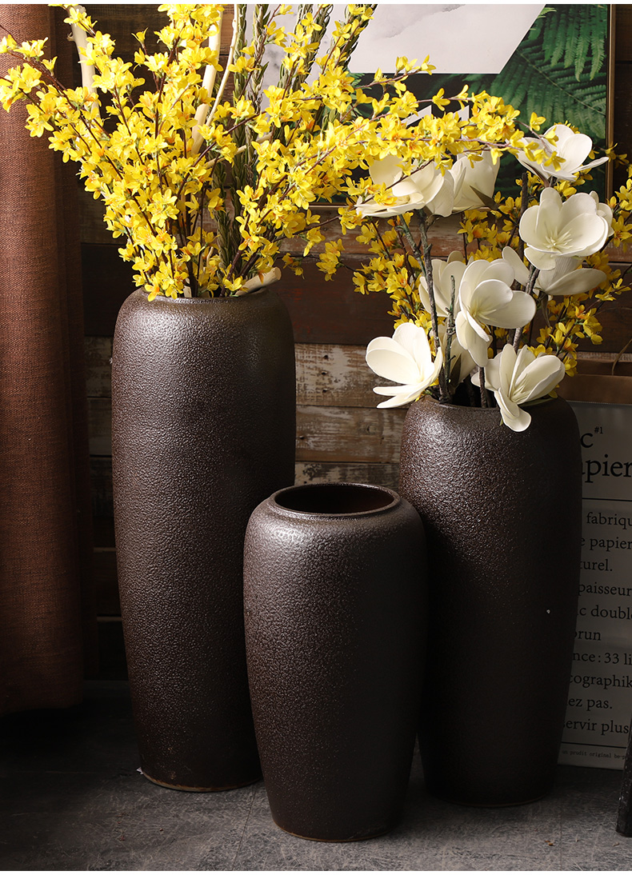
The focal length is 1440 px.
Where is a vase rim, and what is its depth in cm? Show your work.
Location: (479, 409)
Edges: (410, 405), (556, 400)
Apparent size = sqrt((556 - 410)^2 + (405 - 400)^2) = 146 px
True size ≈ 17.4 cm
Distance = focal length * true size / apparent size = 1440 * 17.4 / 146 = 171.6 cm
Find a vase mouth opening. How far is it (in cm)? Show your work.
Location: (335, 499)
Edges: (271, 499), (399, 499)
Apparent size = 399 - 271 = 128 px
True size ≈ 15.6 cm
Distance = focal length * true size / apparent size = 1440 * 15.6 / 128 = 175.5 cm
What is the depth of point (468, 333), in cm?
163.3
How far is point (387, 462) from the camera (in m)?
2.066
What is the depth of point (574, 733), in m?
1.892
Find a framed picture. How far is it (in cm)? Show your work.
Location: (508, 61)
Edges: (369, 27), (607, 85)
Apparent size = sqrt((607 - 369)^2 + (85 - 27)^2) = 245 px
True size ≈ 32.5 cm
Distance = focal length * true size / apparent size = 1440 * 32.5 / 245 = 191.0 cm
